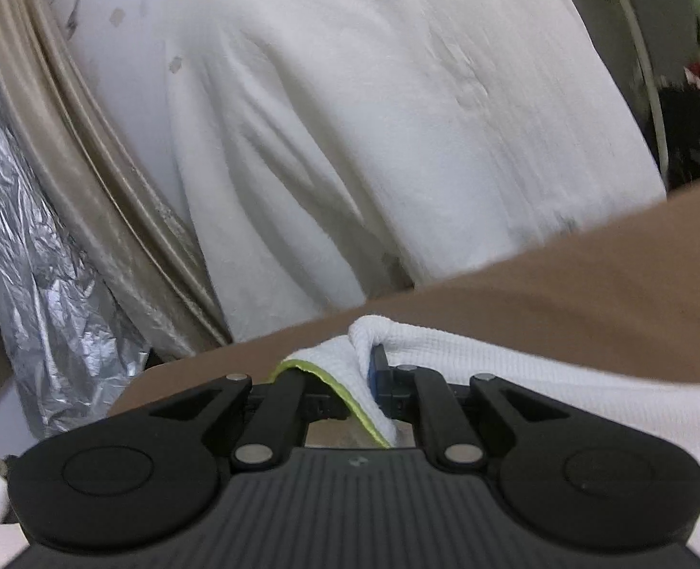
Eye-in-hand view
**Question:** Can you tell how far point (583, 211) is from the camera? A rough figure will do. Write numbers in words.
**Answer:** Thirty-nine centimetres.

**Question:** From this vantage point, how far off is point (353, 29)? A rough figure will do. Write numbers in words.
**Answer:** Thirty-six centimetres.

**Question:** Next, the distance between point (352, 91) and point (363, 47). A rough figure will do. Write numbers in words.
**Answer:** Six centimetres.

**Question:** distance from point (353, 29) to point (583, 211)? A rough figure will do. Write numbers in words.
**Answer:** Thirty-seven centimetres.

